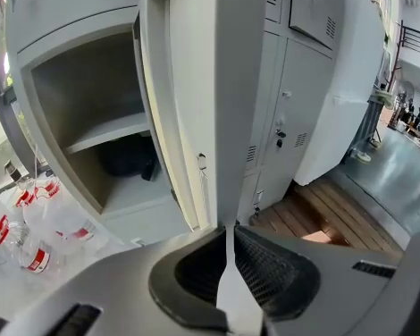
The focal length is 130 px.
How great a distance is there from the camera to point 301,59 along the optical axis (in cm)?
26.6

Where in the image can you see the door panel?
[237, 71]

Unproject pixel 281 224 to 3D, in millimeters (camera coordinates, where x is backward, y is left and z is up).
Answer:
(-697, -412, -341)

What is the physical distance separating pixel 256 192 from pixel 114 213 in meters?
0.57

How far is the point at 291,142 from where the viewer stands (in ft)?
1.58

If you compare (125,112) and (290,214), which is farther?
(290,214)

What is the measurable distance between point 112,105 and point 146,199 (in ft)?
1.40

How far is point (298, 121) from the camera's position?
0.42 m

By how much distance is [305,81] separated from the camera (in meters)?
0.32

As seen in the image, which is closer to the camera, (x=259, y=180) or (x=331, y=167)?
(x=259, y=180)

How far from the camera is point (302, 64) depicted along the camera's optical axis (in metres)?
0.28

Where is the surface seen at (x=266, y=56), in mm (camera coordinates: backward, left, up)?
(-245, -129, 266)

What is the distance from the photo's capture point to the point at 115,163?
424 mm

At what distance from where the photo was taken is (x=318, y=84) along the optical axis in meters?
0.34

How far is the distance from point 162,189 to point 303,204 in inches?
32.05

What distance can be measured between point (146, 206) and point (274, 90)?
511mm

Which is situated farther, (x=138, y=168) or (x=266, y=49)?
(x=138, y=168)

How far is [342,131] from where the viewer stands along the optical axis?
0.48 meters
